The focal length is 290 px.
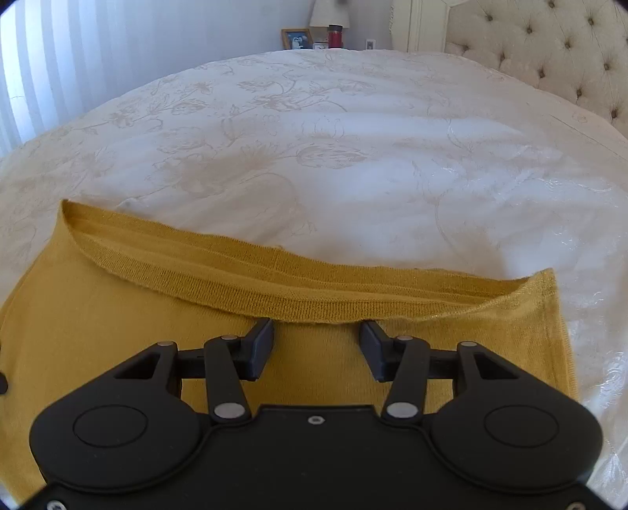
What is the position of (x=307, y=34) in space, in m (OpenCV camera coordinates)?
(-0.057, -1.172, 1.201)

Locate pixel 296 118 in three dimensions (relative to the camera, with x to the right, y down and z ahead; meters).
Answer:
(-0.027, -0.175, 0.336)

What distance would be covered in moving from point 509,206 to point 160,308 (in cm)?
30.8

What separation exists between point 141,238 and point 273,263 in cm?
11.4

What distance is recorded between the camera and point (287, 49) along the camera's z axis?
1.21 metres

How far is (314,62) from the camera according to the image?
1.866 feet

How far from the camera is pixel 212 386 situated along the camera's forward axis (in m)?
0.07

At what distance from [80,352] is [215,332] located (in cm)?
9.6

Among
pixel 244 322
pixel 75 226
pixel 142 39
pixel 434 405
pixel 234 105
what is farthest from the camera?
pixel 142 39

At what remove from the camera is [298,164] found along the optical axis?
262 millimetres

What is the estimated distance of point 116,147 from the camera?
1.018 ft

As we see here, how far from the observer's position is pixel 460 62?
0.65 m

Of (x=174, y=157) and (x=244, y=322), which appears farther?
(x=174, y=157)

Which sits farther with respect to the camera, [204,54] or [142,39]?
[204,54]

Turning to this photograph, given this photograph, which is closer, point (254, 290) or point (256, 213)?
point (254, 290)

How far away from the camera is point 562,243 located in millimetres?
214

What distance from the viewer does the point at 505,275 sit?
190 mm

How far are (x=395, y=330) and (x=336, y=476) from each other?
0.361ft

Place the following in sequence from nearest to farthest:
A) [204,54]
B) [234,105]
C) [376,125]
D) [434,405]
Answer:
[434,405], [376,125], [234,105], [204,54]

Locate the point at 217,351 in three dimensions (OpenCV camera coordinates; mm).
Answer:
(-33, 30, 89)

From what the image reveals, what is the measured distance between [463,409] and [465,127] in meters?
0.39

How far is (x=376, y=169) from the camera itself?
0.26 metres

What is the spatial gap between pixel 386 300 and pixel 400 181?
14.0cm
